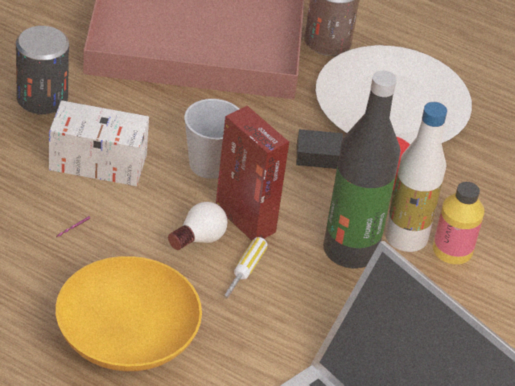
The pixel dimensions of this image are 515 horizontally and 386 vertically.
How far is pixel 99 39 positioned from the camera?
242.6cm

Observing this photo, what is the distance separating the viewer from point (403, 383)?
6.283 feet

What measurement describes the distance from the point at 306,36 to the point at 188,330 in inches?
24.94

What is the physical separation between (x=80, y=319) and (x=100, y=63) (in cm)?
48.5

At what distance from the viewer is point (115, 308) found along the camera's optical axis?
204.3 cm

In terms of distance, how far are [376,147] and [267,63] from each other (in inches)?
18.30

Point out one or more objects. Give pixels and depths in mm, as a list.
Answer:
- cup (206, 135): 2257 mm
- block (318, 149): 2262 mm

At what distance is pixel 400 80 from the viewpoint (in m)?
2.422

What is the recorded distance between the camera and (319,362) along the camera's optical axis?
1.989 m

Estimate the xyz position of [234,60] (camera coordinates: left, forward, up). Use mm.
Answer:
(35, 2420, 200)

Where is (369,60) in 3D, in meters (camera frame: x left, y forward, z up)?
(-0.171, 2.437, 0.201)

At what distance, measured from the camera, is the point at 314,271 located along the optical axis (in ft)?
6.983

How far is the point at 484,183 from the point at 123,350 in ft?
1.985

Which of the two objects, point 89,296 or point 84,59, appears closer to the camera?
point 89,296

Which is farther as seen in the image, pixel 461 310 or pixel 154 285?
pixel 154 285

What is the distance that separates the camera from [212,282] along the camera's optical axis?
2097mm

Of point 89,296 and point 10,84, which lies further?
point 10,84

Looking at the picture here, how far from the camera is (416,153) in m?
2.067
